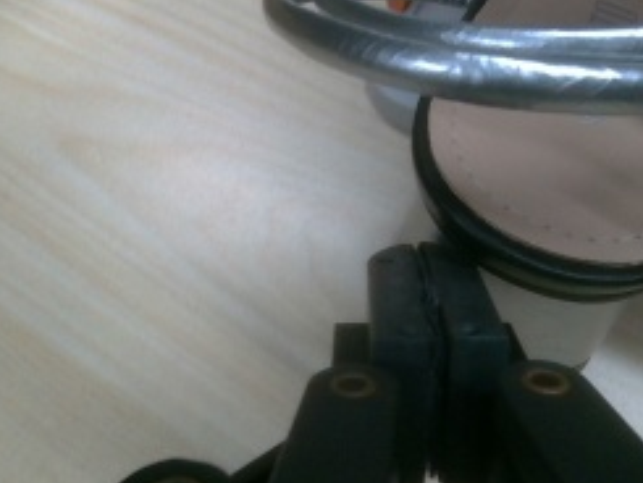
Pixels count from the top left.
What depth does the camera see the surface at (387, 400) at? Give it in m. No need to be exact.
0.07 m
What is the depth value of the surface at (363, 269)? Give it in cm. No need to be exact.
16 cm
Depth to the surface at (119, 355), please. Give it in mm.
165 mm
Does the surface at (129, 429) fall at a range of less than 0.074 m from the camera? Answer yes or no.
no
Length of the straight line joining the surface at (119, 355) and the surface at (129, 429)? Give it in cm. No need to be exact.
2 cm
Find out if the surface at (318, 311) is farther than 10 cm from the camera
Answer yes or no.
yes
